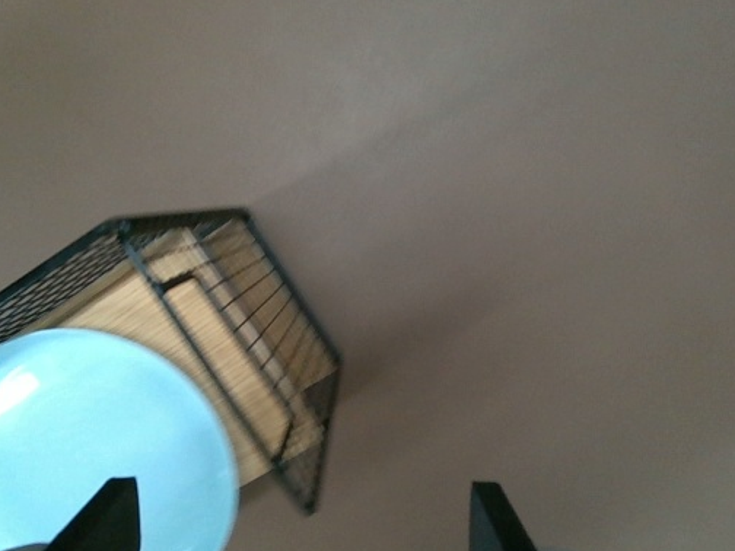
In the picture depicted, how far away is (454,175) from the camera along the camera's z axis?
474mm

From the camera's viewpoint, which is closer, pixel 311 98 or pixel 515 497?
pixel 311 98

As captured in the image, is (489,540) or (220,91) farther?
(220,91)

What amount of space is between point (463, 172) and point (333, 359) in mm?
192

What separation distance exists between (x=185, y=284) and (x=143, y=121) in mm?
211

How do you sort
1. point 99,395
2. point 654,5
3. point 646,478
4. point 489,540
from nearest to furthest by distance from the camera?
point 489,540, point 99,395, point 654,5, point 646,478

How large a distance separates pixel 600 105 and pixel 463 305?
0.196 m

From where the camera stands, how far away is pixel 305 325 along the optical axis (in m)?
0.481

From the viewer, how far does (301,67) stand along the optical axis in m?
0.463

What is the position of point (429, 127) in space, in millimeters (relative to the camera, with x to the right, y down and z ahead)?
(51, -121, 469)

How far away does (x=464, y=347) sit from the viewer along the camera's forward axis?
1.625 feet

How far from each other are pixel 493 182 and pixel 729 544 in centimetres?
39.9

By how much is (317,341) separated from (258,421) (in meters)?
0.150

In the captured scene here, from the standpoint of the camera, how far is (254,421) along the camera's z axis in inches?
13.33

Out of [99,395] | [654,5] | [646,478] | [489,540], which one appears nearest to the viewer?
[489,540]

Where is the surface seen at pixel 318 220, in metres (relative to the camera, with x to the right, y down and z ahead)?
(-0.042, -0.046, 0.481)

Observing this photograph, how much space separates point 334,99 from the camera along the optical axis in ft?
1.530

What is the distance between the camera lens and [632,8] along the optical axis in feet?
1.486

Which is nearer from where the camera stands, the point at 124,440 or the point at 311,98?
the point at 124,440

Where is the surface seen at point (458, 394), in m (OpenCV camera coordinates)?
(0.081, 0.106, 0.501)

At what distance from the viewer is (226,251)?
437mm

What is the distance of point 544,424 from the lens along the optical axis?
504 millimetres

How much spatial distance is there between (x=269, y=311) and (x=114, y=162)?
19.7 cm
